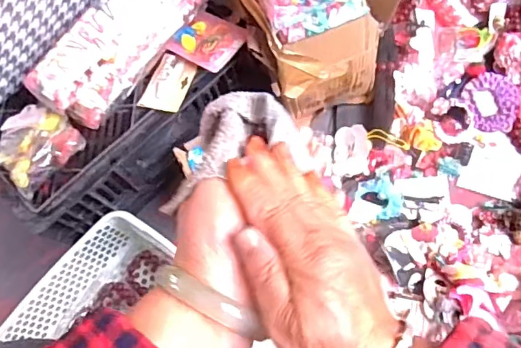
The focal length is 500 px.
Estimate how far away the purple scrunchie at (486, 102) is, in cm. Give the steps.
Edges: (489, 72), (489, 132)
Real size ≈ 10.2 cm
Apparent size = 132 - 72 = 60 px
Depth = focal length * real size / apparent size = 500 * 10.2 / 60 = 85.0 cm
